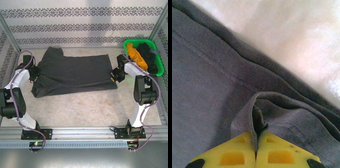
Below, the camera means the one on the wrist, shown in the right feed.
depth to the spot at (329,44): 0.092 meters
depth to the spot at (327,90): 0.107 meters
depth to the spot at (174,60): 0.126 meters
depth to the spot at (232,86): 0.123 meters
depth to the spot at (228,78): 0.120 meters
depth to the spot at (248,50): 0.106 meters
